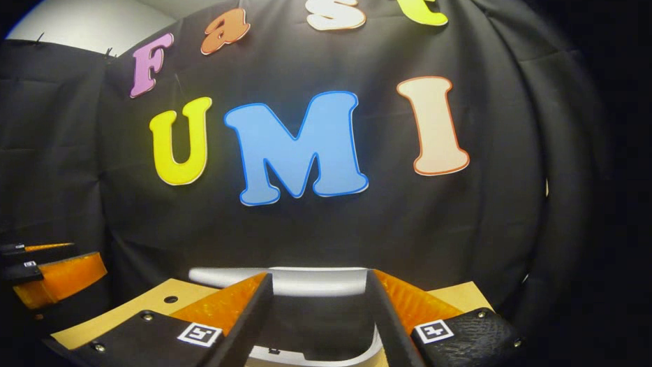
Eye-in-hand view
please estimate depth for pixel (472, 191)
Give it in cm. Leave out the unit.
64.0
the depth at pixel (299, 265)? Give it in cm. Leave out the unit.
70.6
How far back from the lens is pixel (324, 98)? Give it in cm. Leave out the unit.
61.1
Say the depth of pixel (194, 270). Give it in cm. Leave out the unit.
75.7
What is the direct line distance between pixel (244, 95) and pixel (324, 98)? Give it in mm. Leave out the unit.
262
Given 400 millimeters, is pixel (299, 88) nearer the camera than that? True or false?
False.
